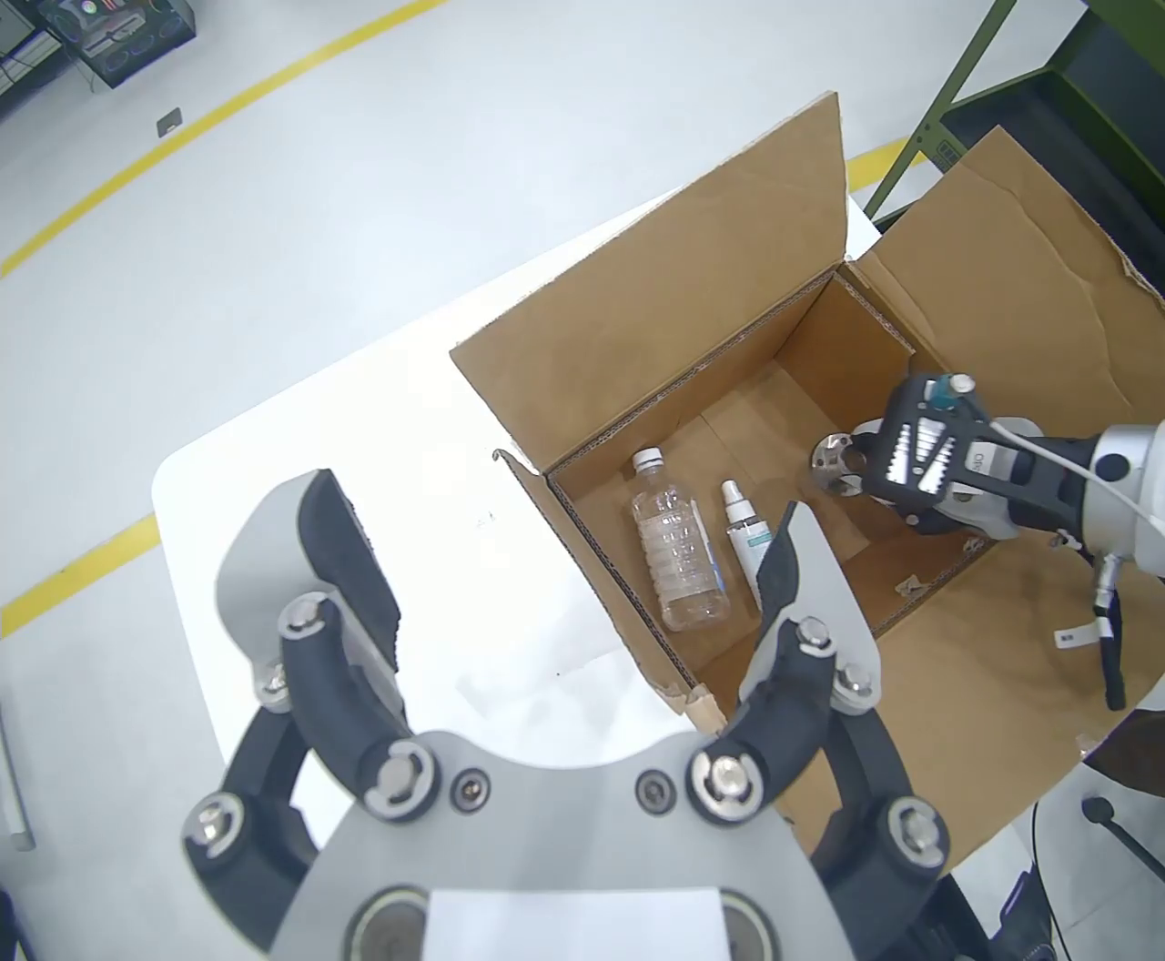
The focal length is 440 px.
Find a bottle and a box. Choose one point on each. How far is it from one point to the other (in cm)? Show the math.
Bottle: pixel (685, 575), depth ≈ 41.7 cm
Box: pixel (722, 335), depth ≈ 32.8 cm
Offset in the image plane ≈ 20.0 cm
Depth offset = 41.7 − 32.8 = 8.9 cm
Distance = √(offset in the image plane² + depth offset²) = √(20.0² + 8.9²) = 21.9 cm
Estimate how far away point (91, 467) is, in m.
1.286
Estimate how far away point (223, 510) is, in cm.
54.1
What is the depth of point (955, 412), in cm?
22.0
